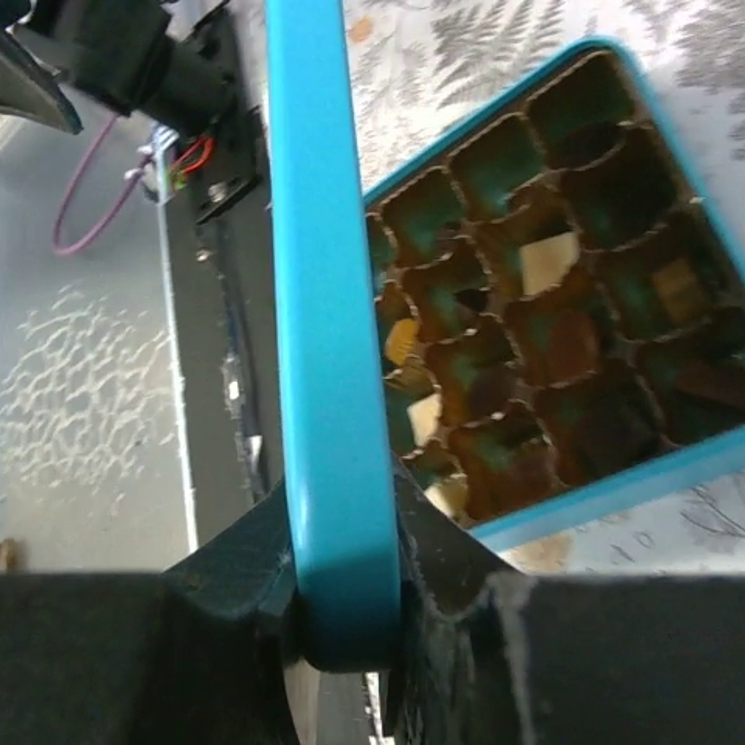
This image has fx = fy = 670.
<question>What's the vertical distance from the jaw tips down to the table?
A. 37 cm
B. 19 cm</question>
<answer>B</answer>
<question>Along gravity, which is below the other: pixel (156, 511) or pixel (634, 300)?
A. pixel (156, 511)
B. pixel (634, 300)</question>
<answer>A</answer>
